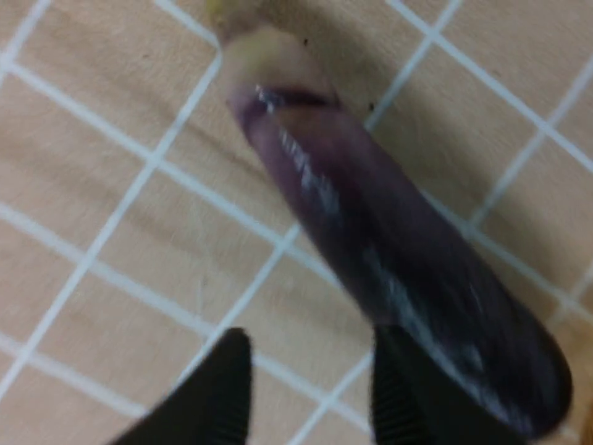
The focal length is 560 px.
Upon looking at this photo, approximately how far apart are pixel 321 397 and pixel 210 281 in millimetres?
66

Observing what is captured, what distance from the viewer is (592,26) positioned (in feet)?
0.653

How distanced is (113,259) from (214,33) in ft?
0.283

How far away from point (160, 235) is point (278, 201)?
1.73 inches

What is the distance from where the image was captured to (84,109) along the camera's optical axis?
0.614ft

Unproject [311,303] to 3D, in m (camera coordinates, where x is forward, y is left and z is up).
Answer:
(0.213, -0.006, -0.031)

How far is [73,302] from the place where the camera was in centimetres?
20.3

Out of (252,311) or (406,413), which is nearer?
(406,413)

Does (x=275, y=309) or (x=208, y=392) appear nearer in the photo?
(x=208, y=392)

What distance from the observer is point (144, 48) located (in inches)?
7.27

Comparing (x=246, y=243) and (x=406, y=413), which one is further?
(x=246, y=243)

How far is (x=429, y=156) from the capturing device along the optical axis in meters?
0.204

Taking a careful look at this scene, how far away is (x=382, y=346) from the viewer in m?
0.108

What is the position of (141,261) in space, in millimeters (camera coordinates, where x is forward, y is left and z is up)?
(202, 56, -14)

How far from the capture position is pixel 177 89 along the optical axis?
18.9 centimetres

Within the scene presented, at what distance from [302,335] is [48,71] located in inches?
5.06

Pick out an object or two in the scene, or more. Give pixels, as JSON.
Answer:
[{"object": "loose eggplant", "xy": [375, 235]}]

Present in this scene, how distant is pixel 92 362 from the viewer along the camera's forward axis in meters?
0.210
